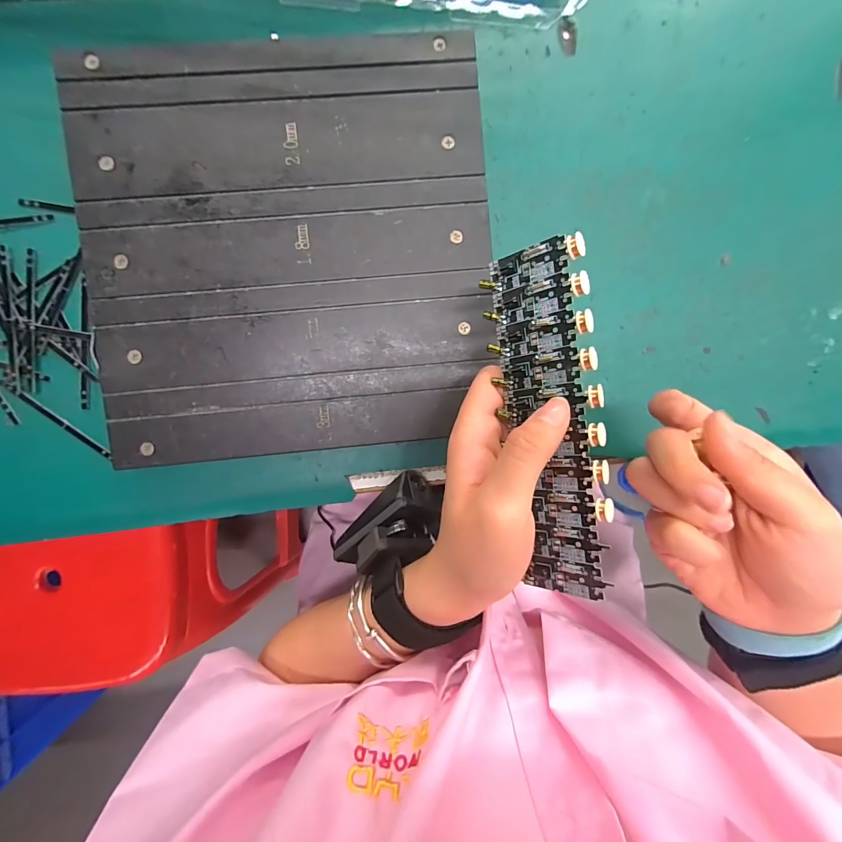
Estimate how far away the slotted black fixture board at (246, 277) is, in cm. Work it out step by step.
Edge pixels: (81, 251), (489, 251)
Actual size ≈ 23.9 cm
Size in the image = 489 - 81 = 408 px
Focal length ≈ 370 px
Depth = focal length × actual size / size in the image = 370 × 23.9 / 408 = 21.7 cm
